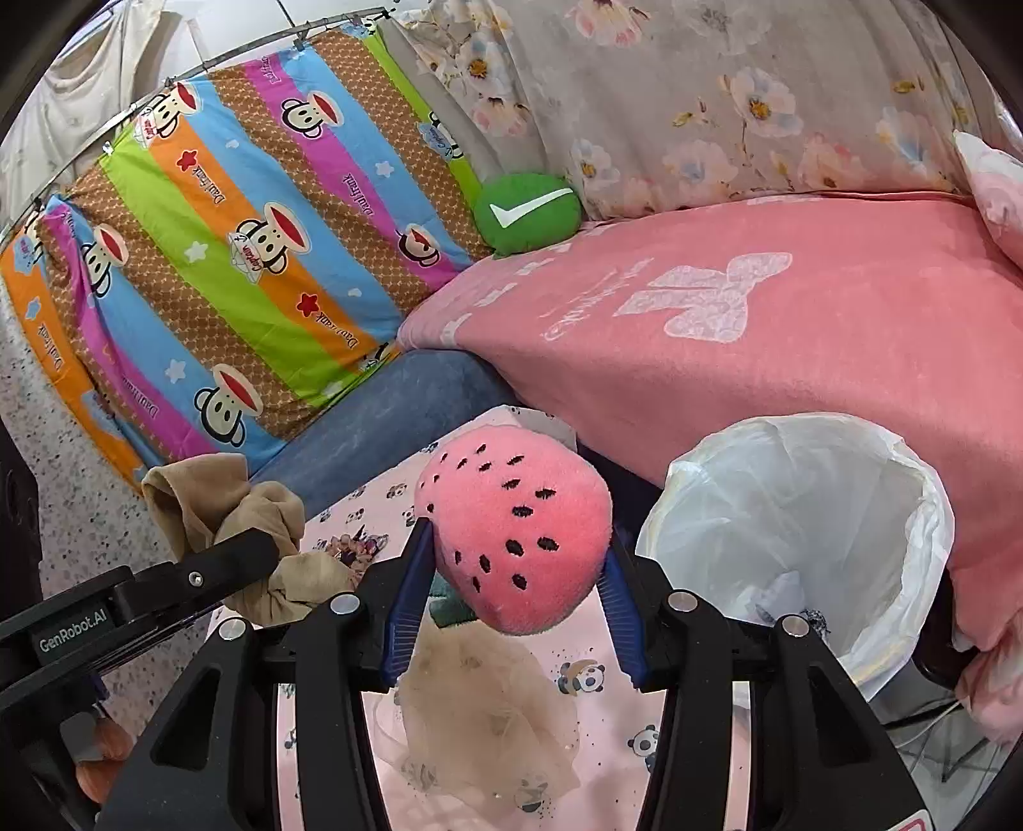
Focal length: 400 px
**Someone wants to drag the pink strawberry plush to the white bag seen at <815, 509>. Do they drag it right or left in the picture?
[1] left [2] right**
[2] right

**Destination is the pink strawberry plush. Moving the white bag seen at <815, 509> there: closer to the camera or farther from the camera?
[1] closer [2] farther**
[1] closer

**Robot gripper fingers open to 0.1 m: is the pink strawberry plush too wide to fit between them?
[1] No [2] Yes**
[1] No

